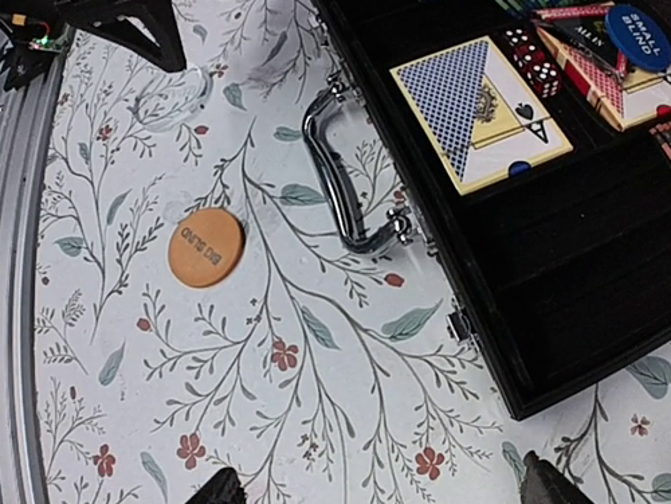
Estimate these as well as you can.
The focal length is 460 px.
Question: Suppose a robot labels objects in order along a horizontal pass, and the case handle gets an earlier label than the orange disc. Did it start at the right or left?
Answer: right

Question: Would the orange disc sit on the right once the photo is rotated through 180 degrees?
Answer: yes

